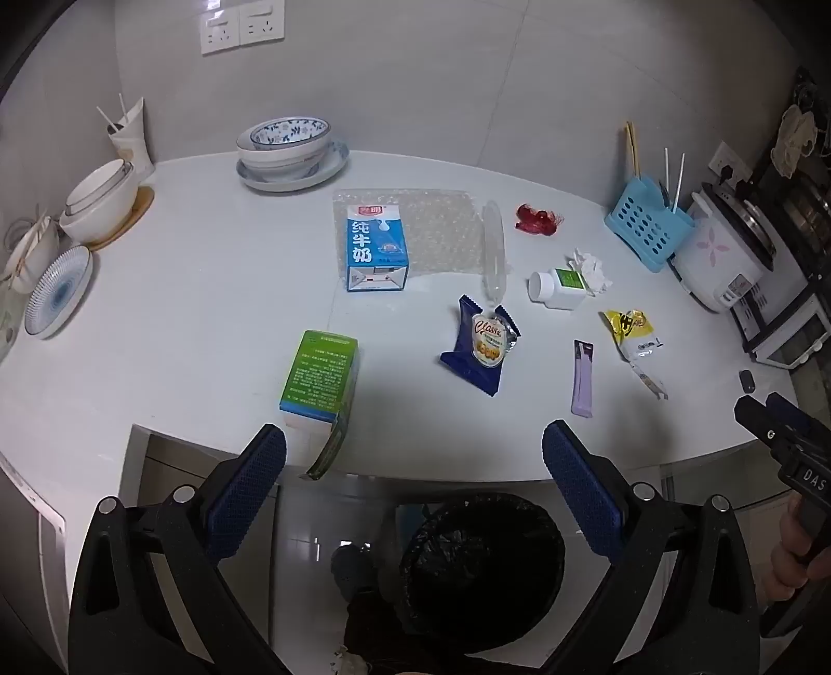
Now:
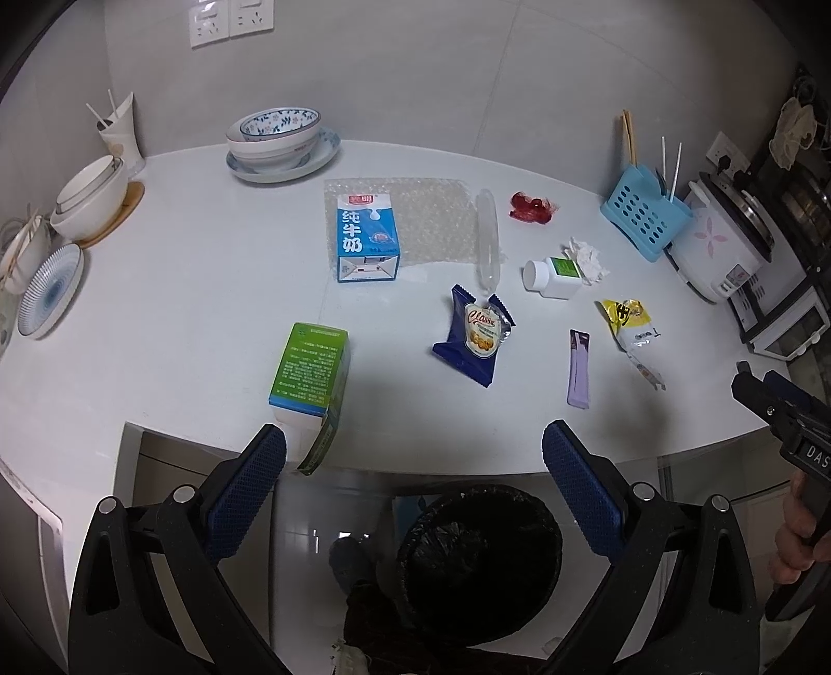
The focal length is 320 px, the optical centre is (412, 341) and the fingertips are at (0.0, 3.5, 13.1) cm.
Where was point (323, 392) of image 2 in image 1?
[333, 399]
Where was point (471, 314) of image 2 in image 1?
[478, 324]
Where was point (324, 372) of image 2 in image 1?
[334, 378]
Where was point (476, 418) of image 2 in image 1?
[481, 425]
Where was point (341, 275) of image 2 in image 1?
[350, 284]
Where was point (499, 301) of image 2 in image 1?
[505, 312]
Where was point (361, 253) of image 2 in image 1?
[371, 263]
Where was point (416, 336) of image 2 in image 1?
[424, 345]
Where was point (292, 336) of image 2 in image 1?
[302, 343]
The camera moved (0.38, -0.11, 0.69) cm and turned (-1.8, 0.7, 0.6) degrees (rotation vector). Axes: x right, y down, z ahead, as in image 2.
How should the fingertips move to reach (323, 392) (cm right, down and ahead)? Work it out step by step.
Match in image 1: (333, 399)
Lens distortion: small
With the camera's turn undone = (333, 399) rotated by (1.8, -0.7, -0.6) degrees = (330, 390)
Shift in x = 330 - 323 = 7 px, too small to triangulate
Depth ≈ 23.3 cm
Right of the camera ≈ -6.8 cm
Down from the camera ≈ 3.9 cm
Offset = (right, down, depth) - fingertips = (-6.8, 3.9, 23.3) - (0.0, 3.5, 13.1) = (-6.8, 0.4, 10.2) cm
Is that point where the fingertips would close? no
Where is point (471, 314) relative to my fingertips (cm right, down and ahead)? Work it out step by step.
Match in image 1: (478, 324)
Lens distortion: small
With the camera's turn undone = (478, 324) rotated by (1.8, -0.7, -0.6) degrees = (474, 313)
Shift in x = 474 - 471 = 3 px, too small to triangulate
Depth ≈ 29.5 cm
Right of the camera = (x - centre x) * depth / focal length = (471 - 412) * 29.5 / 320 = 5.4 cm
Down from the camera = (y - centre y) * depth / focal length = (314 - 341) * 29.5 / 320 = -2.5 cm
Offset = (right, down, depth) - fingertips = (5.4, -2.5, 29.5) - (0.0, 3.5, 13.1) = (5.4, -6.0, 16.4) cm
Is that point where the fingertips would close? no
